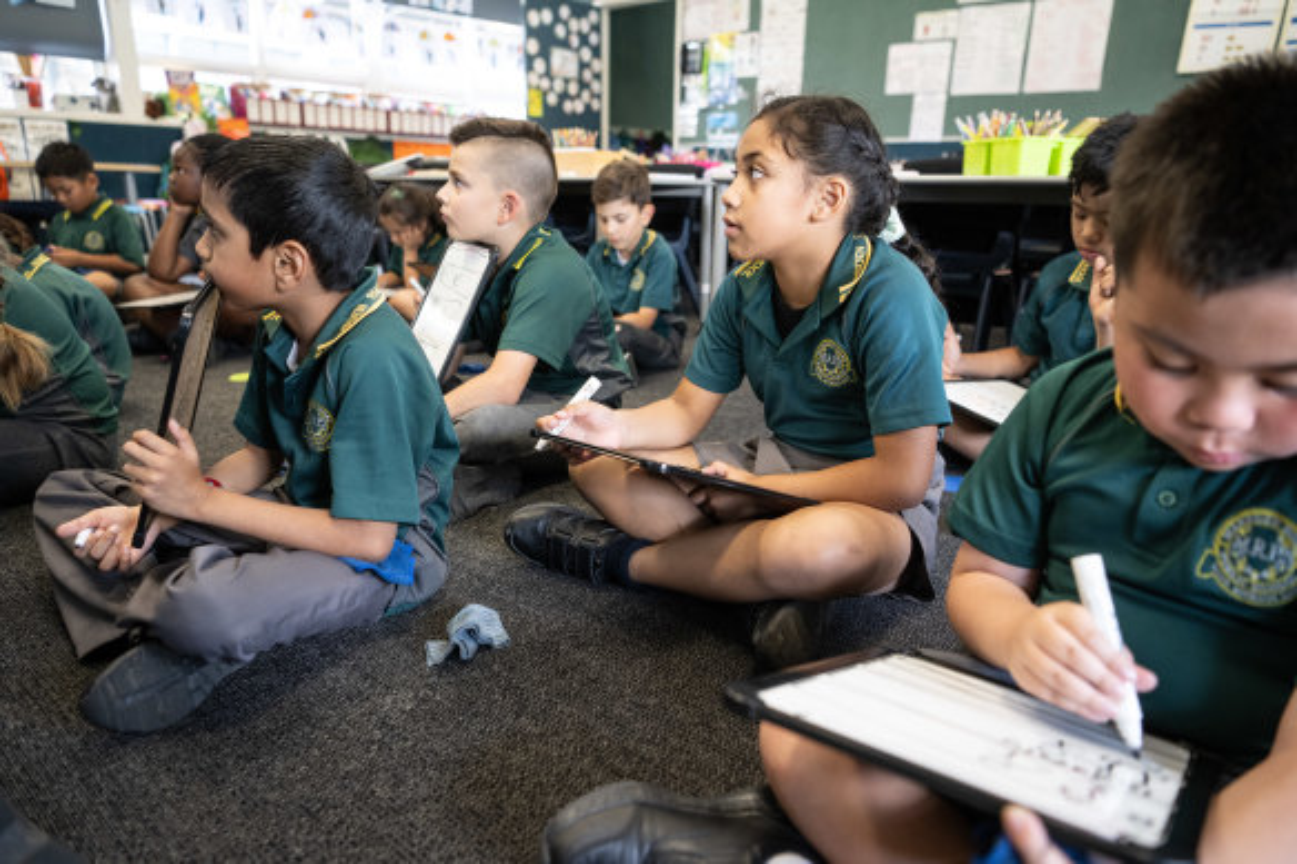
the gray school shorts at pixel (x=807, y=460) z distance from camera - 126.0 centimeters
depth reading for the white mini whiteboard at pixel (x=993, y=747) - 62.8 centimeters
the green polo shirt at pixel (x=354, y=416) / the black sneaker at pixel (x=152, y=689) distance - 33.6 centimeters
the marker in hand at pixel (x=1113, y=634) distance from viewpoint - 61.0 centimeters
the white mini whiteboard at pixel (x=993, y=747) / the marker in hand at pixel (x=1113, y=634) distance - 10.4 centimeters
